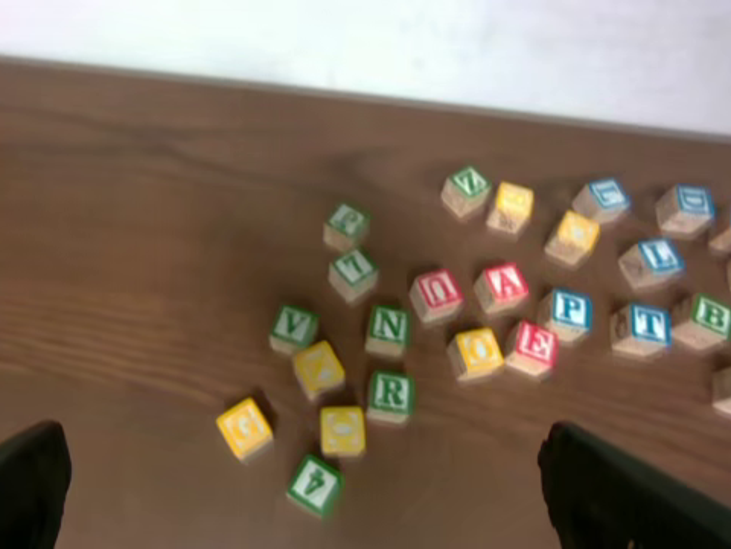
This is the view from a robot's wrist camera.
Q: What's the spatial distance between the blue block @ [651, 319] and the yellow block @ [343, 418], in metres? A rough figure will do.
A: 0.26 m.
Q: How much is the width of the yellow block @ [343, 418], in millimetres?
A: 30 mm.
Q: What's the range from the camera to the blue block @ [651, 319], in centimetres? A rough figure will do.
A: 39 cm.
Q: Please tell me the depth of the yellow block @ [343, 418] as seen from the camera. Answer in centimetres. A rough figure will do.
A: 36 cm.
